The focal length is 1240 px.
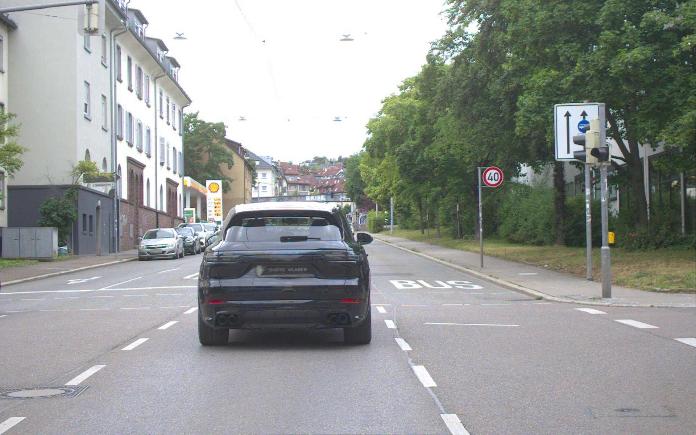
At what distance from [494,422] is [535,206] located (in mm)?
45360

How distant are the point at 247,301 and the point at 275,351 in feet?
2.79

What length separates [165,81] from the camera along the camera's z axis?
257 feet

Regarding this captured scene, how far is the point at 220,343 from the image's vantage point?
13791 mm

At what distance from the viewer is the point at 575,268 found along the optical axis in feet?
108

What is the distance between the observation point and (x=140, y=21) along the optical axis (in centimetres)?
7252

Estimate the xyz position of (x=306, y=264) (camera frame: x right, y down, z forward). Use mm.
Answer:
(-412, 537, 13200)

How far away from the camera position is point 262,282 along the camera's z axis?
521 inches

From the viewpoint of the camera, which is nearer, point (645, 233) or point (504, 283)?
point (504, 283)

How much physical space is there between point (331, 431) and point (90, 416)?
1879 mm

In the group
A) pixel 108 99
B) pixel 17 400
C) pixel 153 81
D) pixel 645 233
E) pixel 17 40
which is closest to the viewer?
pixel 17 400

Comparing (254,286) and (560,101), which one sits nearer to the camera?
(254,286)

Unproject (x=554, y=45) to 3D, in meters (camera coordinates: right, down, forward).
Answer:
(5.13, -4.10, 30.60)

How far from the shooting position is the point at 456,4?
1878 inches

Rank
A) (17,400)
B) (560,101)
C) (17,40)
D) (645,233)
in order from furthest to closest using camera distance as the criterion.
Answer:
(17,40), (645,233), (560,101), (17,400)

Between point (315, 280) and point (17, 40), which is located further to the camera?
point (17, 40)

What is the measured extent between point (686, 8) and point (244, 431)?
22193 mm

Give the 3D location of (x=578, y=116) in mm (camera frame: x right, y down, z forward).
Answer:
(5168, -2118, 27559)

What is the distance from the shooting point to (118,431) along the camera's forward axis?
28.2 feet

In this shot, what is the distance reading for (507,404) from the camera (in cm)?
973

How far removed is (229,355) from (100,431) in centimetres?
479

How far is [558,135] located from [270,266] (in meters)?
20.5

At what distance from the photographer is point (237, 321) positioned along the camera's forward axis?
1348 centimetres
